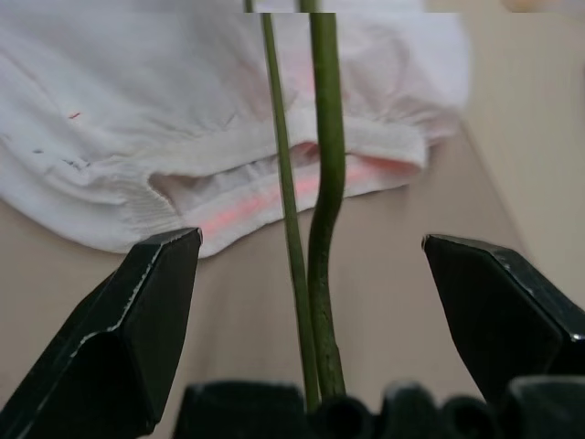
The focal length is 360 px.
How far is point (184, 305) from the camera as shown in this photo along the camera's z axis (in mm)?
85

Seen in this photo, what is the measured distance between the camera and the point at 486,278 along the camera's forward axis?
0.232 ft

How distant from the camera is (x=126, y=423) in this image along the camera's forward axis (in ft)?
0.203

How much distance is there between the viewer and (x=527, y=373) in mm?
61

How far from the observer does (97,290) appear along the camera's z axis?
65 millimetres

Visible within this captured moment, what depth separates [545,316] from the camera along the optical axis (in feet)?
0.189

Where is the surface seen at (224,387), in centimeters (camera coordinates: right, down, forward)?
(-0.9, 2.5, 5.2)

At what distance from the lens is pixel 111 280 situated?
65mm

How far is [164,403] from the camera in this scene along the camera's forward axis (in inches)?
2.76

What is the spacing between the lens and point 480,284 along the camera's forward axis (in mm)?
73
